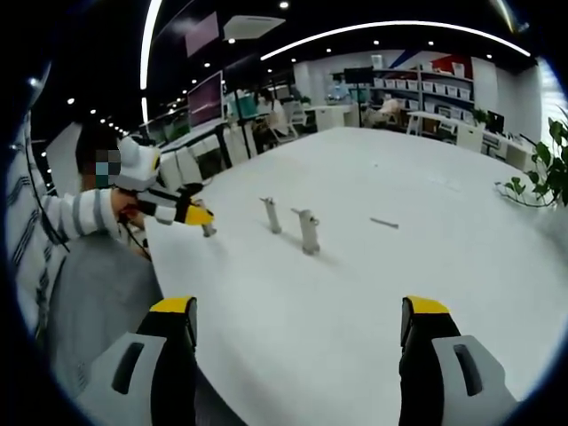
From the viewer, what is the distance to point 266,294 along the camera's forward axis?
22.3cm

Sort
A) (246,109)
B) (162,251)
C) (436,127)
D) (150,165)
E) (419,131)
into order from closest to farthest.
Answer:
(150,165) < (162,251) < (246,109) < (436,127) < (419,131)

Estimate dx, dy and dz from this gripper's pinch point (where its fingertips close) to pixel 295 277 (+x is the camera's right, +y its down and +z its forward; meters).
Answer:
(-0.002, 0.017, 0.114)

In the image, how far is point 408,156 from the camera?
54.5 centimetres

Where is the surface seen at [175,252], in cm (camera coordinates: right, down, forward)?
(-23.5, 7.0, 31.8)

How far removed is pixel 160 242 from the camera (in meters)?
0.352

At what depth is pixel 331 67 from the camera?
426.2cm

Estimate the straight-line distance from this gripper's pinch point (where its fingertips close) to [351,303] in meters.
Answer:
0.099

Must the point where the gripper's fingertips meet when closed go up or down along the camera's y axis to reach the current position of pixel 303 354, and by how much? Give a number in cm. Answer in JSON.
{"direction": "down", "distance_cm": 7.6}

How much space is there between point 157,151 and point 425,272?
42.9cm

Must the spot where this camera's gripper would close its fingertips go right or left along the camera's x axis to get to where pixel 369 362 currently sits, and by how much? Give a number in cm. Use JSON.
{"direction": "right", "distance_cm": 7.0}

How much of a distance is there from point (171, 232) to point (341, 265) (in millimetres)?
377

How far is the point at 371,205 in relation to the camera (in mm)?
344

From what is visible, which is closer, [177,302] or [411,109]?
[177,302]

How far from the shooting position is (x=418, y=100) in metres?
3.284

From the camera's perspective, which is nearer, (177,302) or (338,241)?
(177,302)

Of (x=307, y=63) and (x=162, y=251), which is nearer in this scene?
(x=162, y=251)

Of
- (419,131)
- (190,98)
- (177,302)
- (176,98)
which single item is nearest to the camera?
(177,302)

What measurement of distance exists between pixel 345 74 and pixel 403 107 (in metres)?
1.968

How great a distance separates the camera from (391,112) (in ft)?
11.151

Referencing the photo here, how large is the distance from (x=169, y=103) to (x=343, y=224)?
601.6 cm

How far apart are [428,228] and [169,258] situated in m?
0.475

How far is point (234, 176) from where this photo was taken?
600 millimetres

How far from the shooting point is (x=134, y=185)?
198 mm

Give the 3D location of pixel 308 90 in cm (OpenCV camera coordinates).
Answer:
(47.2, -395.1, 494.0)

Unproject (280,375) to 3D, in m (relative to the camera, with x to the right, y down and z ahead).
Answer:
(-0.013, 0.155, 0.136)

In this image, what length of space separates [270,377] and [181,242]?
0.313m
